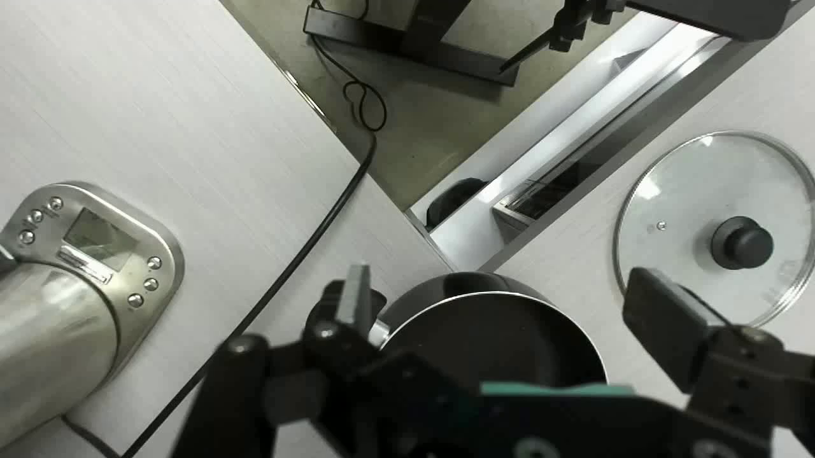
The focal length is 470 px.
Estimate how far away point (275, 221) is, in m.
0.51
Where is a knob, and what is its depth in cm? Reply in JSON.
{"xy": [742, 245], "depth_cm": 51.5}
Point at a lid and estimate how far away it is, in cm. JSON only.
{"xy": [714, 224], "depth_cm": 55.3}
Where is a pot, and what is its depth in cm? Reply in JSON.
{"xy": [471, 320], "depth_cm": 51.6}
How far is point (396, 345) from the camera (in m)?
0.50
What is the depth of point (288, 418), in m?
0.11
